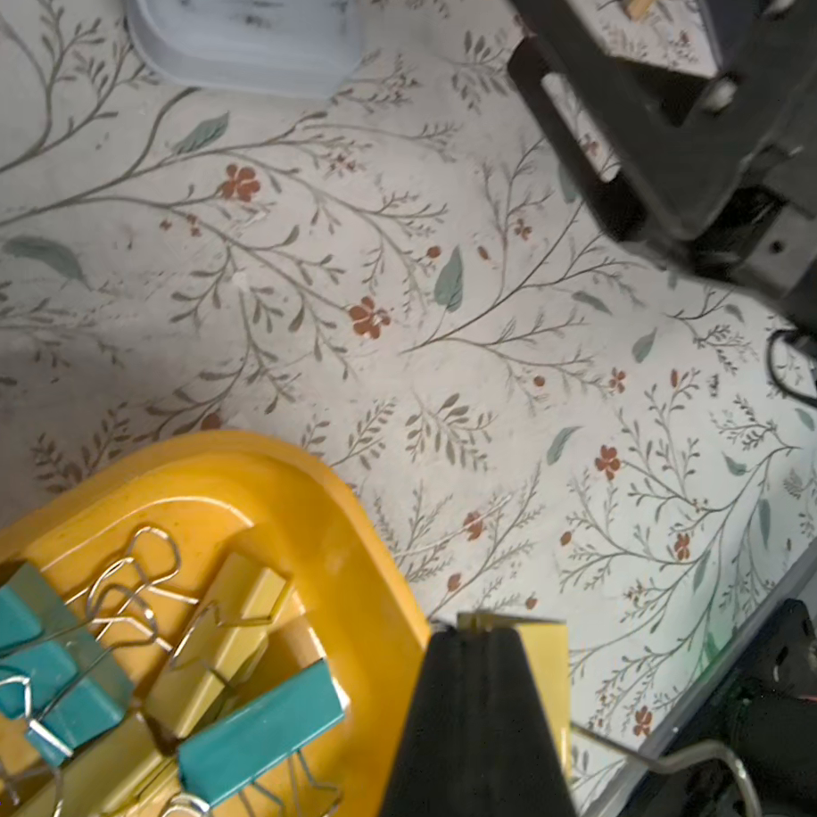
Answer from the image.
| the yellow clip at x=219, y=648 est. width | 0.025 m |
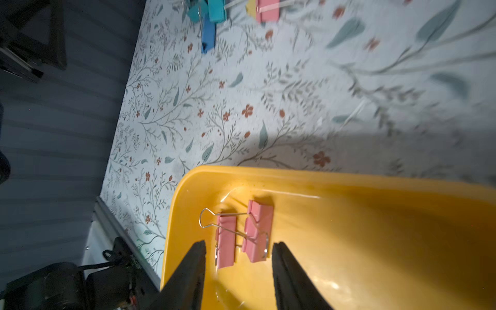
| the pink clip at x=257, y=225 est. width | 0.026 m |
